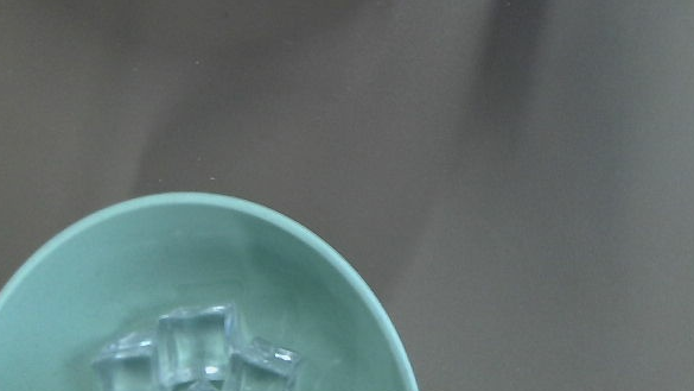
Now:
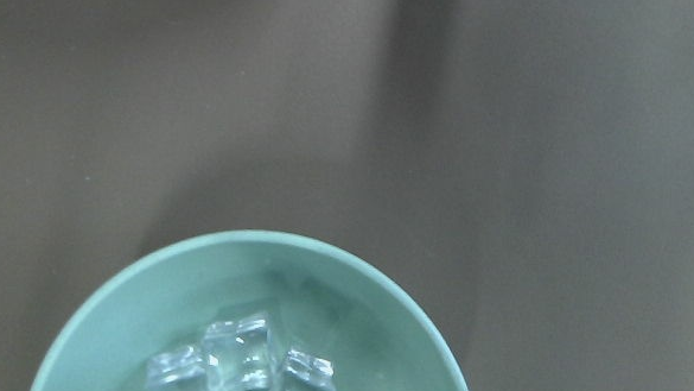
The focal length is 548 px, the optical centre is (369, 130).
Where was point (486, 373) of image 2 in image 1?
[559, 354]
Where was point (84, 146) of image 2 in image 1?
[211, 150]
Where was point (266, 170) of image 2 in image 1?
[371, 175]
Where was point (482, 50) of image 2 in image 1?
[564, 72]
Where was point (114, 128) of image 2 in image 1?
[237, 135]
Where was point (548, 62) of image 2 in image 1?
[623, 84]
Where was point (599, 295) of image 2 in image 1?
[659, 289]
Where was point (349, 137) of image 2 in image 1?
[444, 147]
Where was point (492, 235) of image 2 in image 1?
[568, 236]
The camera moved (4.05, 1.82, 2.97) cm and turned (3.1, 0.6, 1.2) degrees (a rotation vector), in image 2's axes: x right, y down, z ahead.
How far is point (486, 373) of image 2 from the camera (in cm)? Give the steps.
Match in image 1: (559, 354)
Lens distortion: small
With the camera's turn undone = (559, 354) rotated by (-3.1, -0.6, -1.2) degrees = (562, 384)
Parallax in x = 562 - 486 = 76 px
Pixels from centre = 562 - 369 = 193 px
Depth = (focal length * move right - pixels from centre * move ahead) / parallax = (548 * 4.05 - 193 * 2.97) / 76 = (2219.4 - 573.21) / 76 = 1646.19 / 76 = 21.7 cm
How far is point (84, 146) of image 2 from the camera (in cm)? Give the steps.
Match in image 1: (211, 150)
Lens distortion: small
With the camera's turn undone = (211, 150) rotated by (-3.1, -0.6, -1.2) degrees = (205, 183)
Parallax in x = 205 - 84 = 121 px
Pixels from centre = 205 - 369 = -164 px
Depth = (focal length * move right - pixels from centre * move ahead) / parallax = (548 * 4.05 - (-164) * 2.97) / 121 = (2219.4 - (-487.08)) / 121 = 2706.48 / 121 = 22.4 cm
